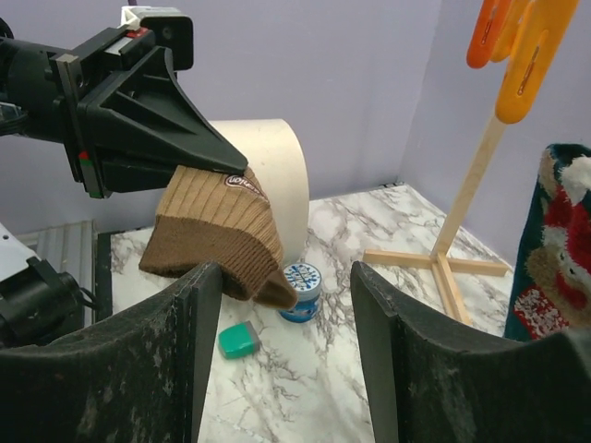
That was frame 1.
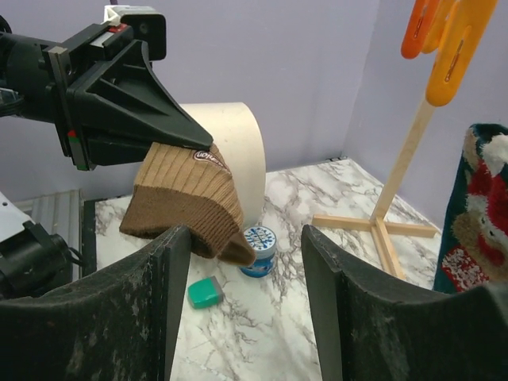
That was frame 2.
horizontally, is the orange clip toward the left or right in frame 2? right
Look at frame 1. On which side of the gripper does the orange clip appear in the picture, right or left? right
